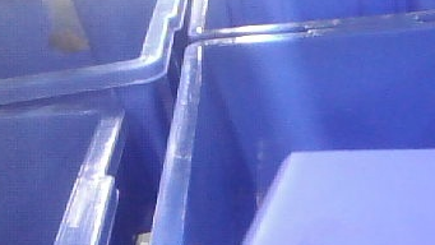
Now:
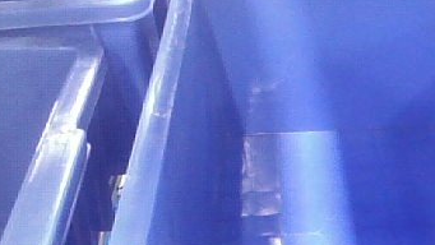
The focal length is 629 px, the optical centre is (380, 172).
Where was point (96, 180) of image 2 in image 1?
[123, 227]
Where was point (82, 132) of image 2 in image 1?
[111, 178]
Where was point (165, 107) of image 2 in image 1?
[186, 151]
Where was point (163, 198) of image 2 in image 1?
[190, 228]
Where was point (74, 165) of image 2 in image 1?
[106, 206]
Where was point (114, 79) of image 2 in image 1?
[134, 137]
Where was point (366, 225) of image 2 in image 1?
out of view
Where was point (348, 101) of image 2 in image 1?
[352, 148]
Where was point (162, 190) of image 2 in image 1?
[189, 221]
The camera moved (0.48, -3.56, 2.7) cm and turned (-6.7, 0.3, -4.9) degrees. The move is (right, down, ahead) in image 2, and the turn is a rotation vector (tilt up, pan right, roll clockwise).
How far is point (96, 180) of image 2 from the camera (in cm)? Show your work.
In image 1: (123, 227)
Lens distortion: small
With the camera's turn undone = (123, 227) rotated by (6.7, -0.3, 4.9) degrees = (119, 131)
Parallax in y = 131 - 180 = -49 px
Pixels from centre = 131 - 172 = -41 px
Depth = (focal length × move down - pixels from centre × move ahead) / parallax = (629 × (-3.56) - (-41) × 2.7) / (-49) = (-2239.24 - (-110.7)) / (-49) = -2128.54 / (-49) = 43.4 cm
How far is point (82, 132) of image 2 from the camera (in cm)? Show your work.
In image 1: (111, 178)
Lens distortion: small
With the camera's turn undone = (111, 178) rotated by (6.7, -0.3, 4.9) degrees = (109, 81)
Parallax in y = 81 - 132 = -51 px
Pixels from centre = 81 - 172 = -91 px
Depth = (focal length × move down - pixels from centre × move ahead) / parallax = (629 × (-3.56) - (-91) × 2.7) / (-51) = (-2239.24 - (-245.7)) / (-51) = -1993.54 / (-51) = 39.1 cm
